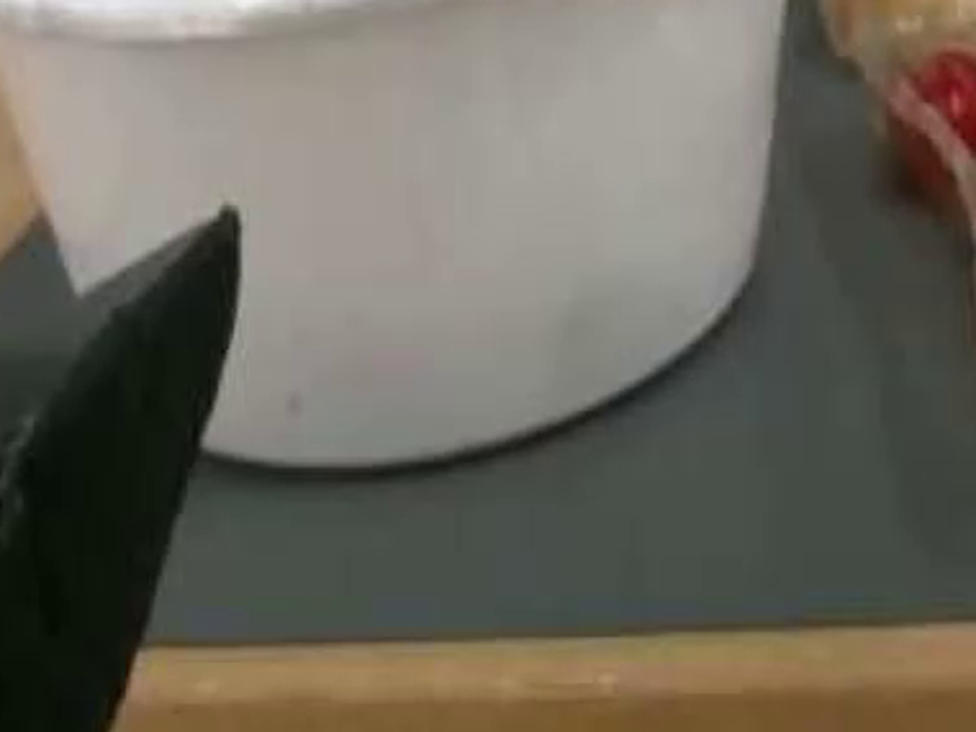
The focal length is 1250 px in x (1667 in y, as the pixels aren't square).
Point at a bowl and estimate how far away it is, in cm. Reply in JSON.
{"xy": [417, 106], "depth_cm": 25.5}
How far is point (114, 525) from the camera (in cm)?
10.4
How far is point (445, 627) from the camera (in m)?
0.274
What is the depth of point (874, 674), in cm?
25.6
